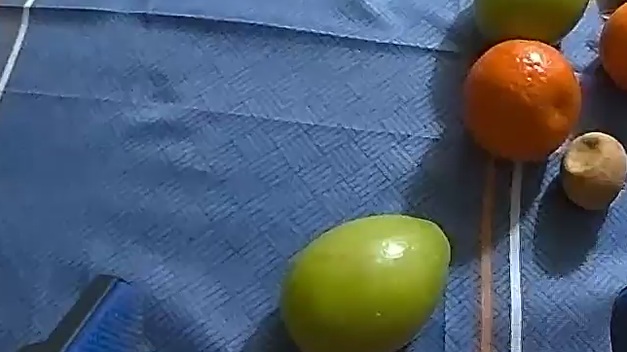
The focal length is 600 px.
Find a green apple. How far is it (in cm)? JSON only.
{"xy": [362, 286], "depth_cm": 15.2}
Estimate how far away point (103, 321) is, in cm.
9.5
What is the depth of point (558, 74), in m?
0.18
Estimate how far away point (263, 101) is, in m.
0.21
